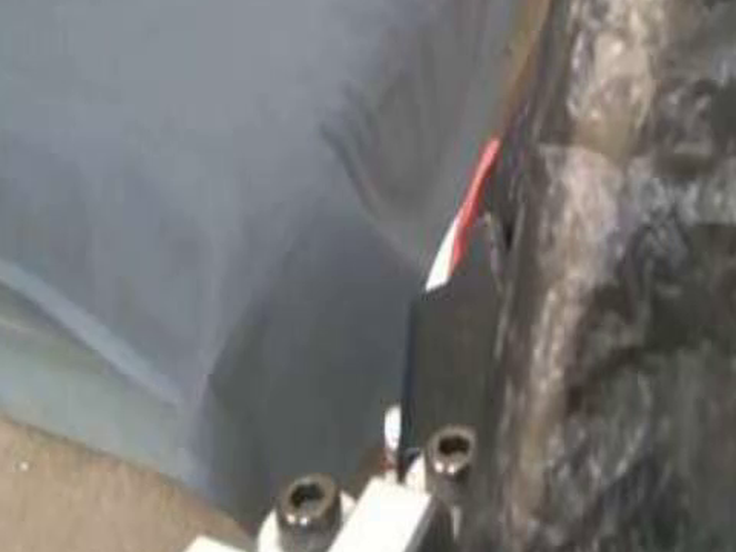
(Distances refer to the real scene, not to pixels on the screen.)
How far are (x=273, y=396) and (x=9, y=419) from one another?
1.308ft

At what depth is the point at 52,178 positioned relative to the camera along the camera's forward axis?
1.193ft

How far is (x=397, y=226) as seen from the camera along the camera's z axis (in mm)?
430

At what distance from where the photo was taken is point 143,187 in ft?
1.16

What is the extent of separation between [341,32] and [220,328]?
0.14 metres

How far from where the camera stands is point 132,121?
1.218 ft

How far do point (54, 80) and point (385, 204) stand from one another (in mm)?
174

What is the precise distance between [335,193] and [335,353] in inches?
2.67

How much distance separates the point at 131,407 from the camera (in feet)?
1.94

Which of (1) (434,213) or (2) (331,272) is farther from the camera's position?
(1) (434,213)

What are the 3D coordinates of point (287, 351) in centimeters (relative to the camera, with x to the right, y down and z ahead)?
(-3.9, 2.9, 38.3)

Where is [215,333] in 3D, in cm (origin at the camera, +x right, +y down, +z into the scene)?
(-6.8, 2.0, 35.3)

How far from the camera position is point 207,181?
1.150 feet

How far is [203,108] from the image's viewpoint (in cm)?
37.3

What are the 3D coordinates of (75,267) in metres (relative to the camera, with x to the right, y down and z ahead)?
(-0.137, -0.003, 0.374)

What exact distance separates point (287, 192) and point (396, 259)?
0.08 meters

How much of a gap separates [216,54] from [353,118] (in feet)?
0.25

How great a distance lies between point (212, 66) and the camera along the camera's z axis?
1.287ft

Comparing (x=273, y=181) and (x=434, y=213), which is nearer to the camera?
(x=273, y=181)

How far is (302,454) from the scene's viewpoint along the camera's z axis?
41.1 cm
